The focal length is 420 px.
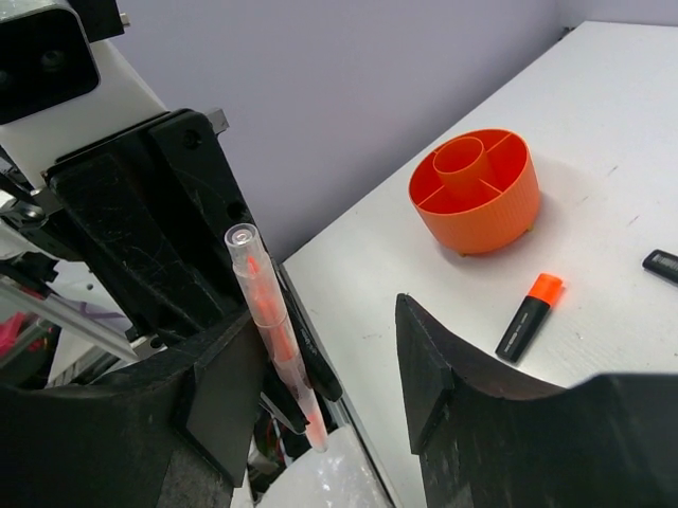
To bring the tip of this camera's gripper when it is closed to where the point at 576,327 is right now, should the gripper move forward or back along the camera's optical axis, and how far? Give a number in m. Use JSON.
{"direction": "forward", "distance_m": 0.266}

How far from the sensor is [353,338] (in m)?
0.560

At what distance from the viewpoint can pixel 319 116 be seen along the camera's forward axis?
70.0 cm

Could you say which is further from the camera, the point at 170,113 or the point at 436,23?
the point at 436,23

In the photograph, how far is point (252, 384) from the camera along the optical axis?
4.72 inches

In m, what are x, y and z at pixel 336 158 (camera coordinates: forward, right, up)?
(0.748, -0.021, 0.167)

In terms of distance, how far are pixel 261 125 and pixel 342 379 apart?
41.4 centimetres

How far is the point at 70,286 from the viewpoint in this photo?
18.04 inches

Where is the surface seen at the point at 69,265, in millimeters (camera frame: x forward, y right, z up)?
(457, -310, -16)

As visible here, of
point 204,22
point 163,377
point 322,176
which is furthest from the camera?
point 322,176

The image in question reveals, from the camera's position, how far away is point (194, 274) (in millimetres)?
155

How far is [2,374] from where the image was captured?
1.117 m

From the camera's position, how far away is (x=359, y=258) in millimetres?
655

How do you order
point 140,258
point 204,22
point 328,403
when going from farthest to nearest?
point 204,22 > point 328,403 > point 140,258

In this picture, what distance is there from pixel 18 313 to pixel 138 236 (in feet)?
4.434

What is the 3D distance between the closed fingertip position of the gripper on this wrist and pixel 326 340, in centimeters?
44.7

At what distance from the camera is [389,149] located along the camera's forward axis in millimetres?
781

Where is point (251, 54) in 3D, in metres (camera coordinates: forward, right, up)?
(0.613, -0.144, 0.292)

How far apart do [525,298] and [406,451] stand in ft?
0.674

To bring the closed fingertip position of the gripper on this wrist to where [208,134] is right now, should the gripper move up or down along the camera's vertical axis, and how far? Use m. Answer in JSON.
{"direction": "up", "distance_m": 0.065}

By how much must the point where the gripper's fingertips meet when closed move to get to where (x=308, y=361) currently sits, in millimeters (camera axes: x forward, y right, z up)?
(2, -9, -21)

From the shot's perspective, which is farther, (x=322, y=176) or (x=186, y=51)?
(x=322, y=176)

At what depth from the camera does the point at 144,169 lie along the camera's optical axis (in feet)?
0.537

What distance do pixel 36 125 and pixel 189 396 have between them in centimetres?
13.6

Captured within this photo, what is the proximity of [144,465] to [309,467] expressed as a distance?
459 mm

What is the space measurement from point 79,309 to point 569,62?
0.904m

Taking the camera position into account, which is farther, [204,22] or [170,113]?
[204,22]
